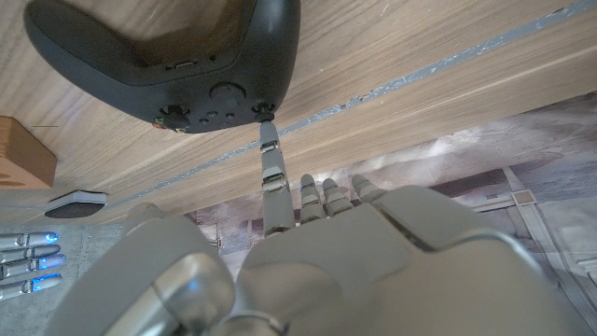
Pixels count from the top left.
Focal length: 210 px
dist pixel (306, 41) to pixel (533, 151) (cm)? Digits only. 48.6
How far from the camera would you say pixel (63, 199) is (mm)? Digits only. 393
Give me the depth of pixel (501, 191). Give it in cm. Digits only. 40.1
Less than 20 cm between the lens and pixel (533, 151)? no
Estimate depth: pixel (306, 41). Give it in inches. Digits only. 6.7
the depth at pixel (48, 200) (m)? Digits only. 0.410
